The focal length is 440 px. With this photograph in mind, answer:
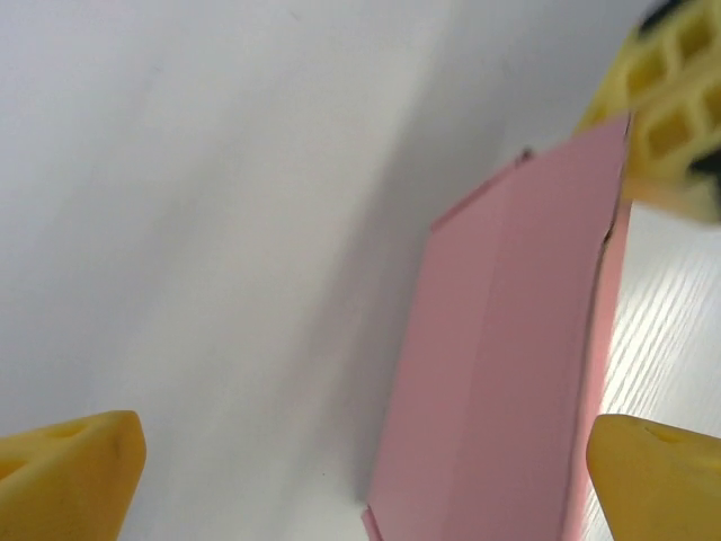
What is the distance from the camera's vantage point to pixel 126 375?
9.81 inches

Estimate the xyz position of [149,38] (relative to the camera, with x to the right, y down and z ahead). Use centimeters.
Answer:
(-13.8, -15.4, 29.0)

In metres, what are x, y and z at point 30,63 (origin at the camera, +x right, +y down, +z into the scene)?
(-0.221, -0.140, 0.297)

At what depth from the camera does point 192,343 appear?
249mm

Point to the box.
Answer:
[507,373]

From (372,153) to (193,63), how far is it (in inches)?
5.29

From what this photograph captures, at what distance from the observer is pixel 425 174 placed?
0.252 m

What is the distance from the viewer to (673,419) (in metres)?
0.215

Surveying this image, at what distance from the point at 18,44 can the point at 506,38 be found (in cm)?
32.4

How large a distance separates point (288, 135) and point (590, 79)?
17.8 cm

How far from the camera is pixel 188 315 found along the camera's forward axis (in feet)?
0.827

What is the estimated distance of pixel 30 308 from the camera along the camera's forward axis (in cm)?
26.3

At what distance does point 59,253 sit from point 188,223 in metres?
0.084

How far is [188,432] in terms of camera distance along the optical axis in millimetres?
239

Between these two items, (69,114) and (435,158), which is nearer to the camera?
(435,158)

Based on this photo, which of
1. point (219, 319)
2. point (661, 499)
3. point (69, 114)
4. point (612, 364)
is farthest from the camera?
point (69, 114)

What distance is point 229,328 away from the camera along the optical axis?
24.8cm
